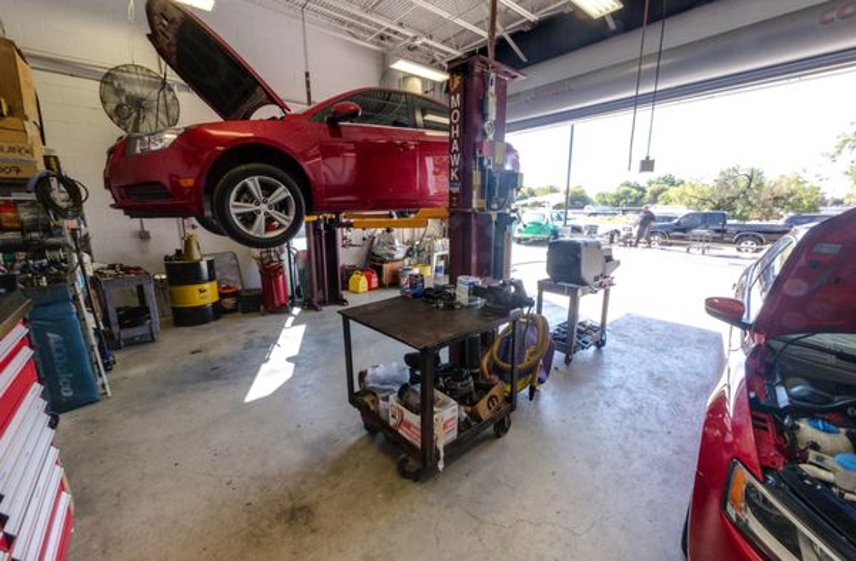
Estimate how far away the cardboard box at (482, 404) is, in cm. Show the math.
Opposite edges: (465, 412), (503, 384)
Real span: about 28.1 cm
Apparent span = sqrt((503 - 465)^2 + (412 - 384)^2) = 47 px
Focal length: about 340 px
Distance = focal length * real span / apparent span = 340 * 28.1 / 47 = 203.3 cm
